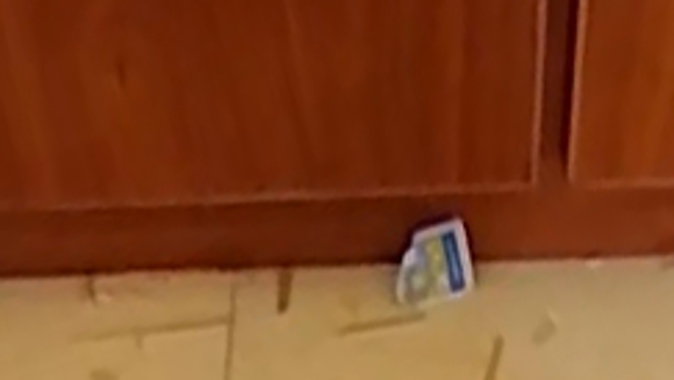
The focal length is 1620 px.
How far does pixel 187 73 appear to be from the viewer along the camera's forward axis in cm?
85.7

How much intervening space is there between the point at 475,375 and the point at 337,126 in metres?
0.165

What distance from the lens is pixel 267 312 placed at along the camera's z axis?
3.106ft

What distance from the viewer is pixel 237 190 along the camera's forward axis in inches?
35.14

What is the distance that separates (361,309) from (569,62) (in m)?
0.200

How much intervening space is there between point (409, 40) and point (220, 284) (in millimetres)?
198

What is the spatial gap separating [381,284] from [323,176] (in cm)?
10.2

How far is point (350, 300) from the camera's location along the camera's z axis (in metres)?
0.952

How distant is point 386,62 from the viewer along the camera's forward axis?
85.9cm

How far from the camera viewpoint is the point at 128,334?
0.936 meters

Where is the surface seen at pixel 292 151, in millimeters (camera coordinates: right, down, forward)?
(-24, -21, 882)

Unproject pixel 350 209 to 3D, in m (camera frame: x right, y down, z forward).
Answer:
(0.008, 0.011, 0.909)

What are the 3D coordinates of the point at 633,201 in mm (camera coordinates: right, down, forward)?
(169, 7, 913)

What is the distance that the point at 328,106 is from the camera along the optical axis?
872mm

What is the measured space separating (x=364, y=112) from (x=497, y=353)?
164 millimetres

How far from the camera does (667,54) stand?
84.9 centimetres

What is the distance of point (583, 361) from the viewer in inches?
36.22

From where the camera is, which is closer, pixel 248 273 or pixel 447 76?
pixel 447 76

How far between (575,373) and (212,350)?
0.675ft
